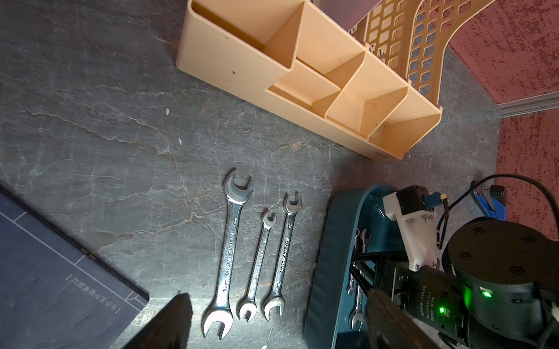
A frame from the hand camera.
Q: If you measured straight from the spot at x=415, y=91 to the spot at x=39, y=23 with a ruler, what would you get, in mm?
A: 371 mm
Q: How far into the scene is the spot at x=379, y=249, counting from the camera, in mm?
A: 377 mm
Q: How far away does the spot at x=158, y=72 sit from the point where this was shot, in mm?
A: 216 mm
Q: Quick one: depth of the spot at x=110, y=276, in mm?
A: 187 mm
